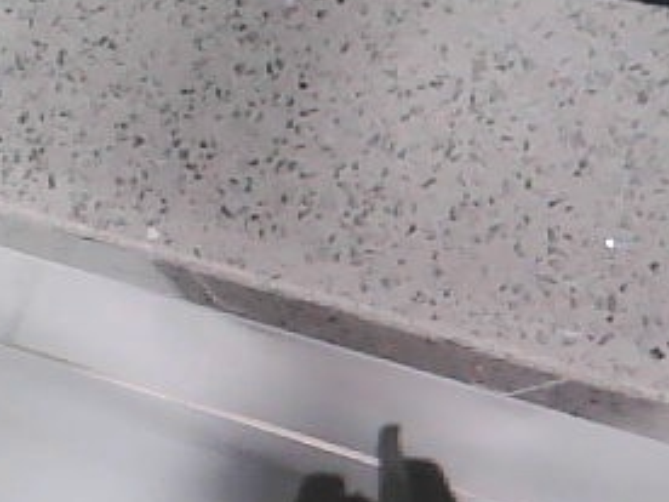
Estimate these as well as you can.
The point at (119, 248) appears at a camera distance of 11 inches.
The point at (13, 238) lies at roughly 11 inches from the camera.
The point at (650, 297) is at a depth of 10 inches.
